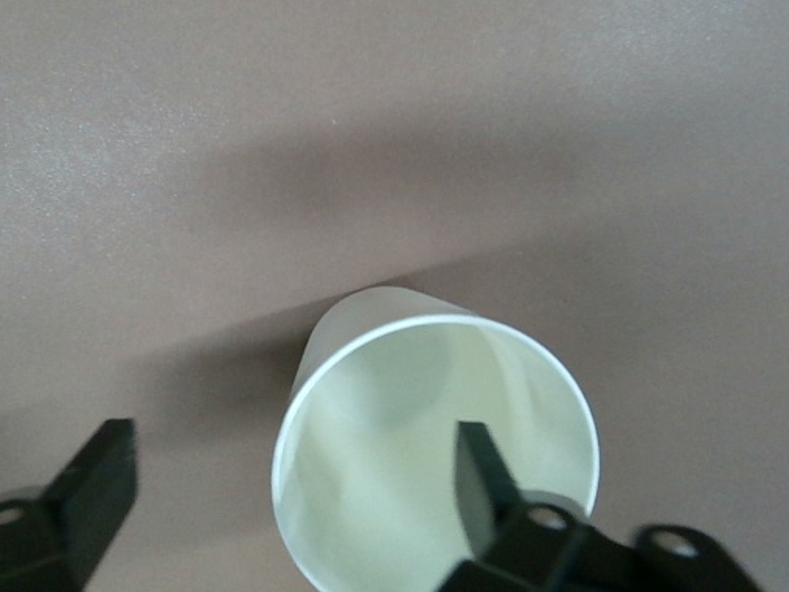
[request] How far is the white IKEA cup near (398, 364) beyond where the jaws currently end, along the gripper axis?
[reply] Approx. 5.5 cm.
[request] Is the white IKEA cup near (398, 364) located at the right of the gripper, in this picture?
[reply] Yes.
